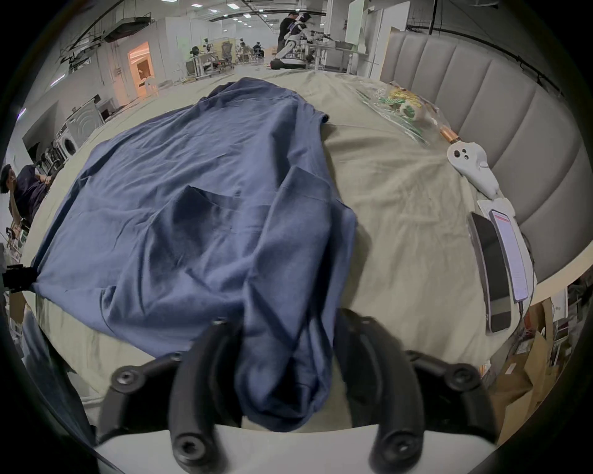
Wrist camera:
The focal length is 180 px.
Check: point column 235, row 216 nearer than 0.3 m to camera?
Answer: Yes
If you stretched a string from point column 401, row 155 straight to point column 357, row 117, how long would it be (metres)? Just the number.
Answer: 0.127
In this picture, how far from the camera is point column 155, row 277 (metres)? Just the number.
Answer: 0.115
